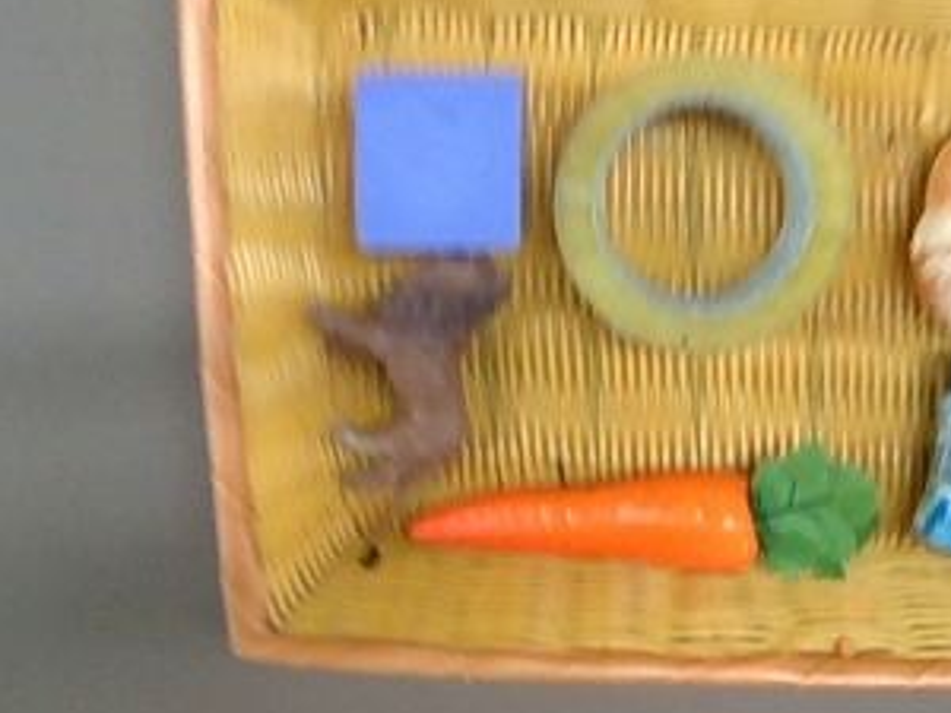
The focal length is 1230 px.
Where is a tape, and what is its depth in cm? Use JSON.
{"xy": [809, 156], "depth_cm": 46.3}
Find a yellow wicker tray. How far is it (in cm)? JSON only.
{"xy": [924, 14], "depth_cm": 47.2}
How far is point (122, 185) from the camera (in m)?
0.504
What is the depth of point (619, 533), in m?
0.497
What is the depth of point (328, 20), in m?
0.485
